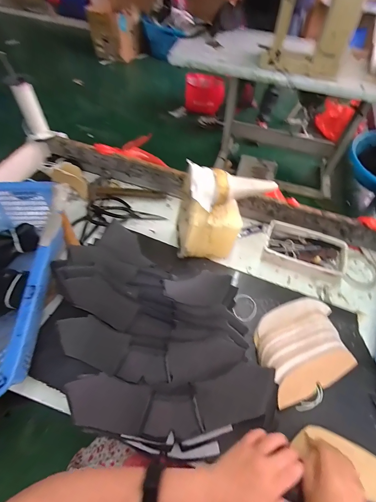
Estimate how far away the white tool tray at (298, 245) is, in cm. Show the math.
Edges: (265, 240), (346, 265)
Real span ≈ 20.4 cm
Span in the image = √((346 − 265)² + (265 − 240)²) = 85 px
Focal length ≈ 270 px
Depth = focal length × real span / span in the image = 270 × 20.4 / 85 = 64.8 cm
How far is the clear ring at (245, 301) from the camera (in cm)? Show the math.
Edges: (244, 294), (244, 322)
Real span ≈ 5.9 cm
Span in the image = 322 − 294 = 28 px
Depth = focal length × real span / span in the image = 270 × 5.9 / 28 = 56.9 cm
